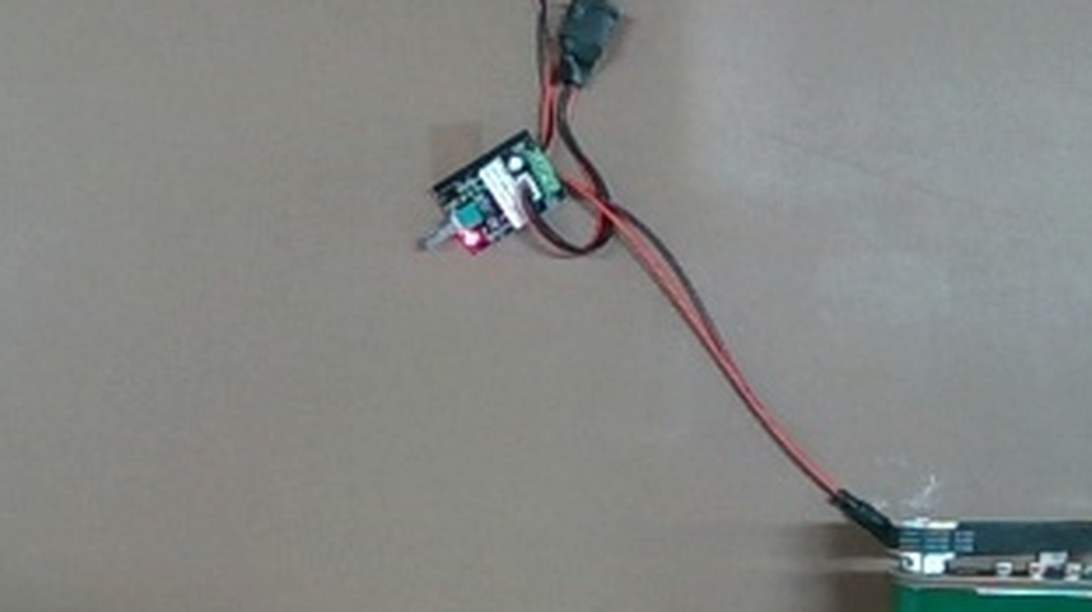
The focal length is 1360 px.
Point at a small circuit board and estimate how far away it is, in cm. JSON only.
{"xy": [512, 183], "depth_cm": 59.5}
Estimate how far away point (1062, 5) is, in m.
0.597
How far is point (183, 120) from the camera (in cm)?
60.4
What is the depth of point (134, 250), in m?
0.609
